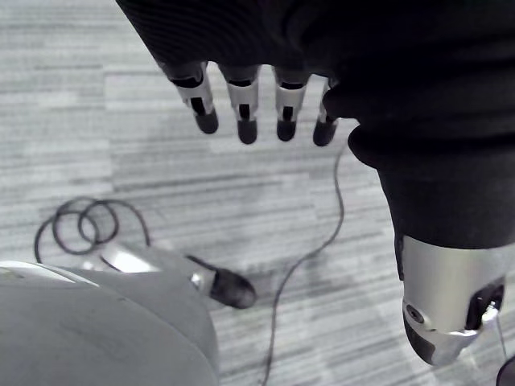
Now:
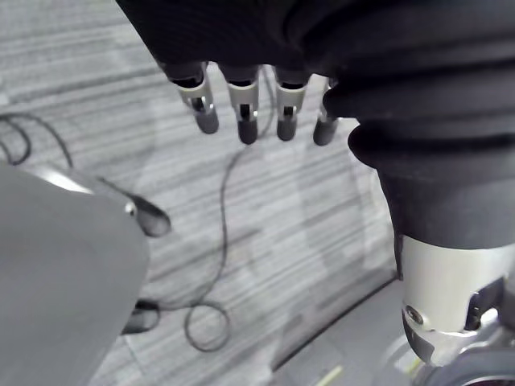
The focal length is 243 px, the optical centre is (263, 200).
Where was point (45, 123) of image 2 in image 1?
[136, 211]
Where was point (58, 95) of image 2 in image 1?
[154, 188]
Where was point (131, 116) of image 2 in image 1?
[208, 211]
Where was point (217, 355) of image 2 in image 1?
out of view
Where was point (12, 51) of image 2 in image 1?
[128, 150]
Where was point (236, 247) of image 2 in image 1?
[284, 369]
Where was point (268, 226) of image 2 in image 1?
[323, 349]
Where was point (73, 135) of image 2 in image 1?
[156, 223]
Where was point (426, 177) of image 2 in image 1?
on the gripper
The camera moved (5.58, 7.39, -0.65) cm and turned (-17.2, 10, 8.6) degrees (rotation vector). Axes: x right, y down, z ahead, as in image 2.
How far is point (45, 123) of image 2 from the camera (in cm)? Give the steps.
In image 1: (136, 211)
Lens distortion: small
Corrected for the turn = (136, 211) rotated by (17.2, -10, -8.6) degrees = (70, 159)
Disparity in y = 159 - 123 = 36 px
Pixels from centre = 159 - 200 = -41 px
Depth = (focal length * move down - pixels from centre * move ahead) / disparity = (243 * 7.39 - (-41) * (-0.65)) / 36 = (1795.77 - 26.65) / 36 = 1769.12 / 36 = 49.1 cm
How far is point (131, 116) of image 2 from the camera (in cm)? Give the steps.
In image 1: (208, 211)
Lens distortion: small
Corrected for the turn = (208, 211) rotated by (17.2, -10, -8.6) degrees = (155, 148)
Disparity in y = 148 - 116 = 32 px
Pixels from centre = 148 - 200 = -52 px
Depth = (focal length * move down - pixels from centre * move ahead) / disparity = (243 * 7.39 - (-52) * (-0.65)) / 32 = (1795.77 - 33.8) / 32 = 1761.97 / 32 = 55.1 cm
